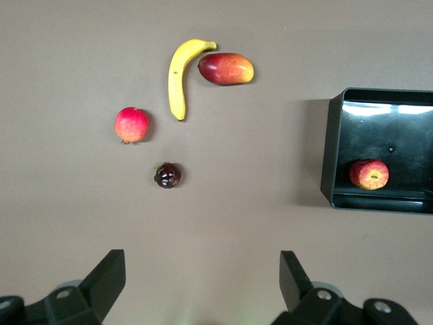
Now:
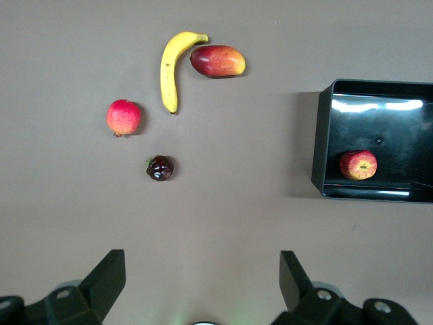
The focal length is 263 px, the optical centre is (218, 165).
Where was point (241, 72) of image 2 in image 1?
[249, 79]
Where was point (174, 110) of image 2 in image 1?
[181, 118]
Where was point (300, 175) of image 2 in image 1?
[309, 183]
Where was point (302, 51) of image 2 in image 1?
[311, 57]
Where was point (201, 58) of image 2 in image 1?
[209, 66]
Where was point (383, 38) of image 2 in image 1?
[396, 44]
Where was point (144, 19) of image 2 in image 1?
[152, 27]
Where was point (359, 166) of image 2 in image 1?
[370, 176]
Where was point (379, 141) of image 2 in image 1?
[391, 150]
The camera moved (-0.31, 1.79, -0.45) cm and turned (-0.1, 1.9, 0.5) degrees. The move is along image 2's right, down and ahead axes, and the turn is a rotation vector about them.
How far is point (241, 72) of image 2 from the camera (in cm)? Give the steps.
In image 1: (249, 79)
Lens distortion: small
Corrected for the turn = (249, 79) rotated by (0.1, -1.9, -0.5) degrees = (239, 79)
Shift in y = 79 - 72 = 7 px, too small to triangulate
Depth by eye ≈ 58.2 cm
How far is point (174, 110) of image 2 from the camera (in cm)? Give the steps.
In image 1: (181, 118)
Lens distortion: small
Corrected for the turn = (181, 118) rotated by (0.1, -1.9, -0.5) degrees = (172, 118)
Shift in y = 118 - 110 = 8 px, too small to triangulate
Depth by eye ≈ 60.7 cm
